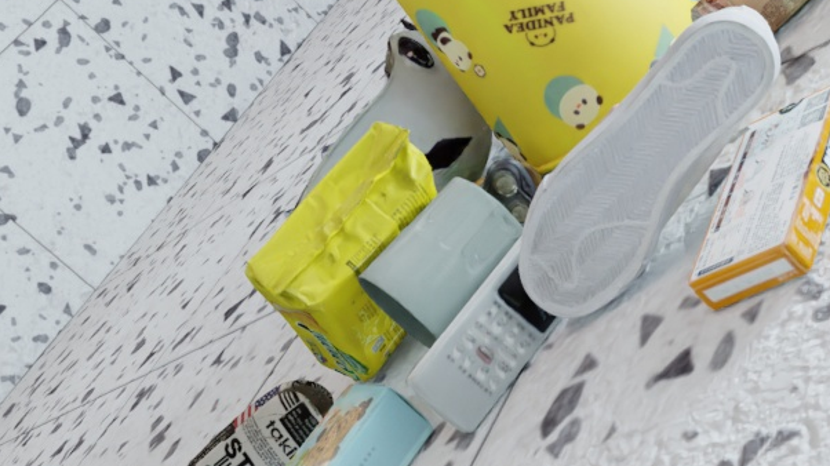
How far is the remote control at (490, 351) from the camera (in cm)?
87.1
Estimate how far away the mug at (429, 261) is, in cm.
91.3
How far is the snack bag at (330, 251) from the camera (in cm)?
100.8
